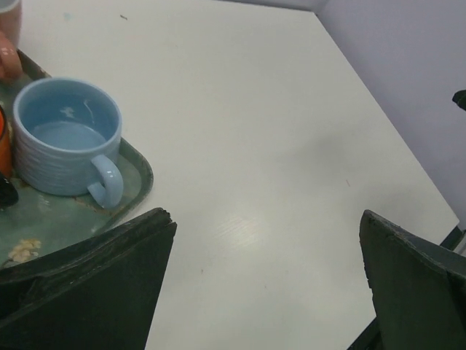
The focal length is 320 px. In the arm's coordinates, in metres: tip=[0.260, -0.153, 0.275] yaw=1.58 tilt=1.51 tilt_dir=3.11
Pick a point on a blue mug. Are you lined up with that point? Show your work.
Blue mug: at (67, 118)
Where the gripper would land, going straight down: (149, 314)
Gap right in the image: about -0.140 m
Gap up in the image: about 0.178 m
Image right, in the arm's axes = (cos(yaw), sin(yaw)) = (cos(1.58), sin(1.58)) = (-0.009, 1.000)
Image up, in the arm's axes = (-sin(yaw), cos(yaw)) = (-1.000, -0.009)
Move = gap right * image right + gap up * image up = -0.140 * (-0.009, 1.000) + 0.178 * (-1.000, -0.009) = (-0.177, -0.142) m
New position = tip + move = (0.260, -0.153) + (-0.177, -0.142) = (0.083, -0.295) m
Distance to move = sqrt((-0.177)^2 + (-0.142)^2) = 0.227 m
Lined up (within 0.02 m)? 0.227 >= 0.02, so no
